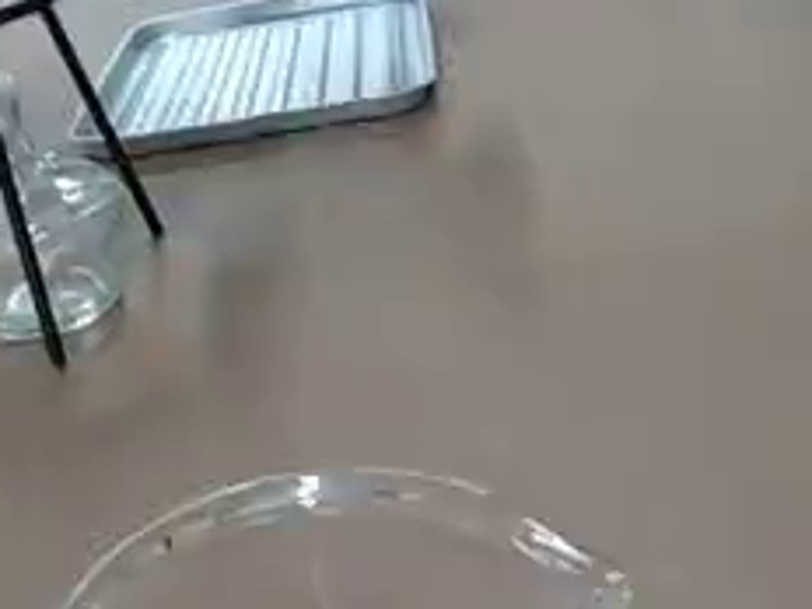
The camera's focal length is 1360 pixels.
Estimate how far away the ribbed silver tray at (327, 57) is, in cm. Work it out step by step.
Real size ~ 19.6 cm
Edges: (104, 93), (432, 40)
Apparent size = sqrt((432 - 104)**2 + (93 - 40)**2) = 332 px
Depth = focal length * real size / apparent size = 1360 * 19.6 / 332 = 80.3 cm
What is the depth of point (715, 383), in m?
0.417
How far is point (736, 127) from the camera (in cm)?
61.5
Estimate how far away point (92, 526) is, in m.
0.399
